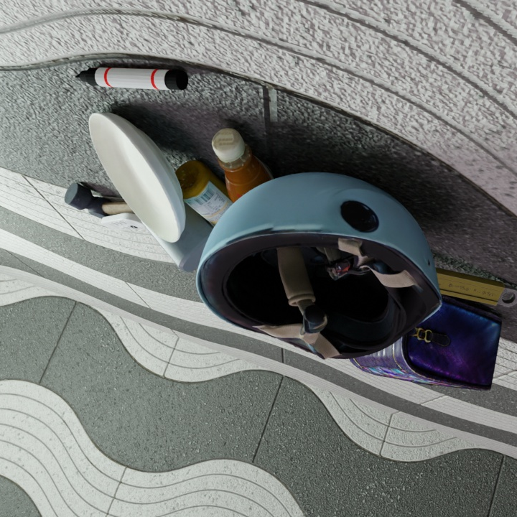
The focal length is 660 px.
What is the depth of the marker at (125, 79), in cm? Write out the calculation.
Edges: (77, 76), (187, 80)
Actual span across the line of sight ≈ 11.1 cm
Apparent span = √((187 - 77)² + (80 - 76)²) = 110 px
Distance from the camera = focal length × actual span / apparent span = 660 × 11.1 / 110 = 66.6 cm
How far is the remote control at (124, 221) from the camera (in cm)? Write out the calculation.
Edges: (100, 221), (142, 223)
Actual span across the line of sight ≈ 7.1 cm
Apparent span = √((142 - 100)² + (223 - 221)²) = 42 px
Distance from the camera = focal length × actual span / apparent span = 660 × 7.1 / 42 = 111.6 cm
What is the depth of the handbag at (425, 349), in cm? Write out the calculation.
Edges: (350, 359), (492, 384)
Actual span across the line of sight ≈ 22.7 cm
Apparent span = √((492 - 350)² + (384 - 359)²) = 144 px
Distance from the camera = focal length × actual span / apparent span = 660 × 22.7 / 144 = 104.0 cm
